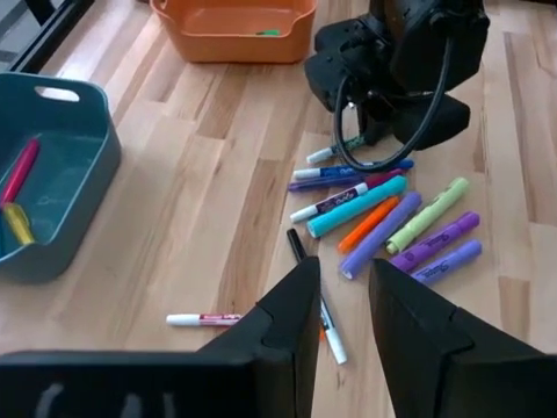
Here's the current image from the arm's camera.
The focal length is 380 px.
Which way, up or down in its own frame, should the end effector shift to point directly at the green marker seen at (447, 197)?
In the gripper frame, the vertical direction toward the green marker seen at (447, 197) is down.

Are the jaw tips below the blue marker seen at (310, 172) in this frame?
Yes.

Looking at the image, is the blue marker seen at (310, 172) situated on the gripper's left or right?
Left.

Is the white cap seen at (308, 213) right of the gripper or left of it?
Left, judging by the image.

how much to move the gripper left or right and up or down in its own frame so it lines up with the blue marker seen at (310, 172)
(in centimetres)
The alignment correction needed for the blue marker seen at (310, 172) in gripper coordinates is 1.9 centimetres to the left and 4.6 centimetres down.

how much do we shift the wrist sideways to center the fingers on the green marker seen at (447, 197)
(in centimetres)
It comes to 12.8 centimetres to the right.

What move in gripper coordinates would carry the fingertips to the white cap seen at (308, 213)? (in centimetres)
The hand-frame displacement from the fingertips to the white cap seen at (308, 213) is 2.0 centimetres to the left, 8.1 centimetres down and 27.7 centimetres forward.

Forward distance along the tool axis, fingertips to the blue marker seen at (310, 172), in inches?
Around 12.4 inches forward.

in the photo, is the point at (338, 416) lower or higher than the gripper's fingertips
In the photo, the point at (338, 416) appears lower than the gripper's fingertips.

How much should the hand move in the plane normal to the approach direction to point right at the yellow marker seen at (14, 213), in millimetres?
You'd move 317 millimetres to the left and 74 millimetres down.

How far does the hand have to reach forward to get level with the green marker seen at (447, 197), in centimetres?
Roughly 28.7 centimetres.

